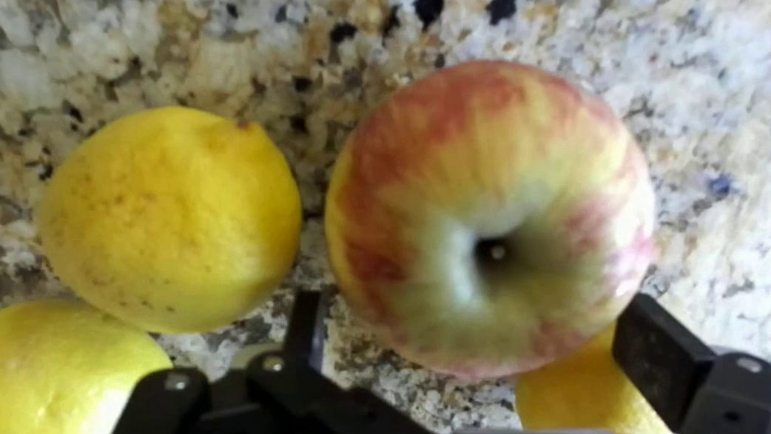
Q1. Teleop here, how wide is the apple seen at column 490, row 221 so I can set the jaws?
A. 35 mm
B. 52 mm
C. 78 mm
A1. C. 78 mm

